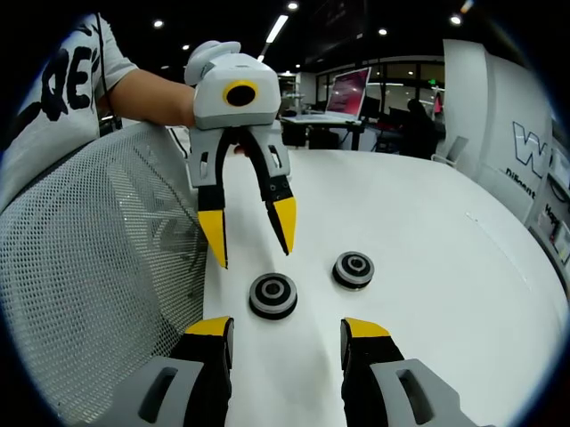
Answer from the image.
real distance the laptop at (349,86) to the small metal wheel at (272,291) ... 834 millimetres
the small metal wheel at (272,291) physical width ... 41 millimetres
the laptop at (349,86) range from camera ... 604 millimetres
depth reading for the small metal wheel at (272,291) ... 157 millimetres
